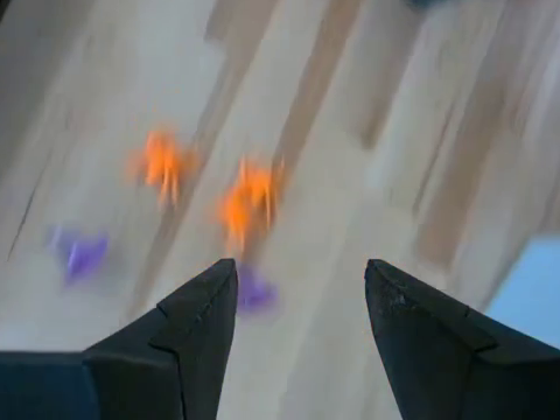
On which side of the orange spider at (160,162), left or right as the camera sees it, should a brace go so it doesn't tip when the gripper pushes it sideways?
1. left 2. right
1.
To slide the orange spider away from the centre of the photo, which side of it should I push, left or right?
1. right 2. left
1.
